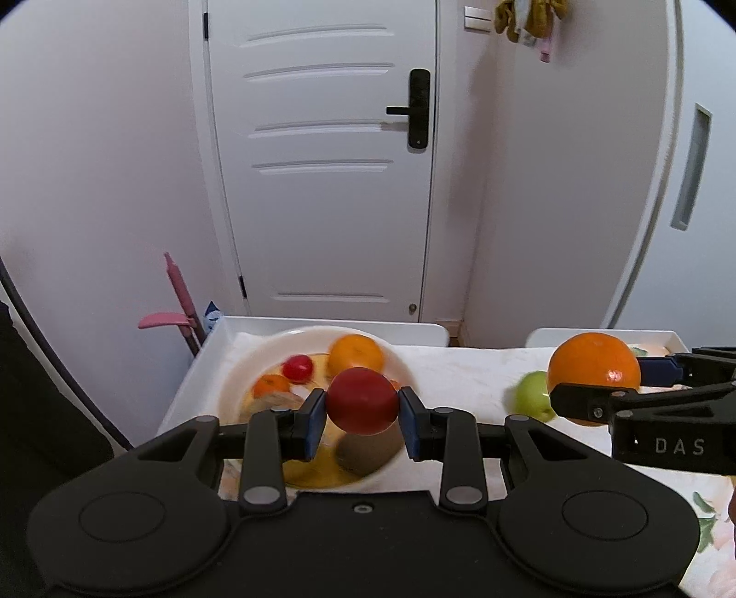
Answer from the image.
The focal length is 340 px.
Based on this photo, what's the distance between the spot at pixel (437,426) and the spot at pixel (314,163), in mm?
1145mm

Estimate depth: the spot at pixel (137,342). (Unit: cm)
79.8cm.

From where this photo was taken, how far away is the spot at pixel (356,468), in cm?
About 25.3cm from the camera.

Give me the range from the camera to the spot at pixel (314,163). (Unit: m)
The camera is 1.083m from the spot at pixel (314,163).

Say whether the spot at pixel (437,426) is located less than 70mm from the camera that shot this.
No.

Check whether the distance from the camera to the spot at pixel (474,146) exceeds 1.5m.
No.

